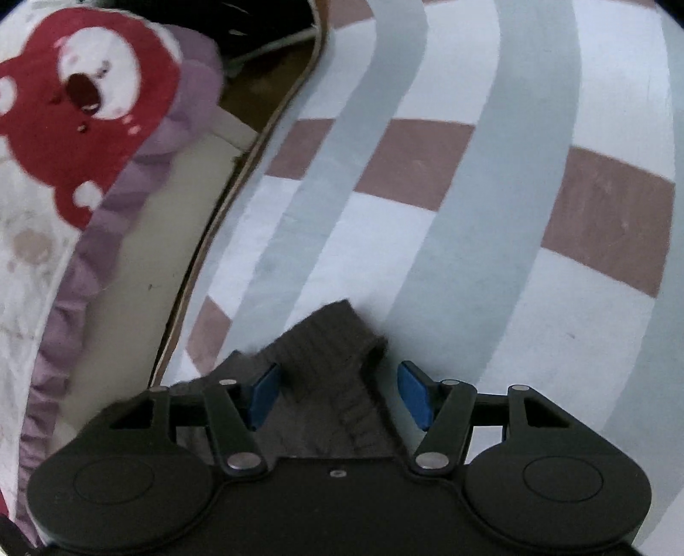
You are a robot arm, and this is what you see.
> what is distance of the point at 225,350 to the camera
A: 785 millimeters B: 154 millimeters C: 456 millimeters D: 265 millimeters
D
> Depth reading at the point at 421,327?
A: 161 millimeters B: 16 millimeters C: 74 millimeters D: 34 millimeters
A
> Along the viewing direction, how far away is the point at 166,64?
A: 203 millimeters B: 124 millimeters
A
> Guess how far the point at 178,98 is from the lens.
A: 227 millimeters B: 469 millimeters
A
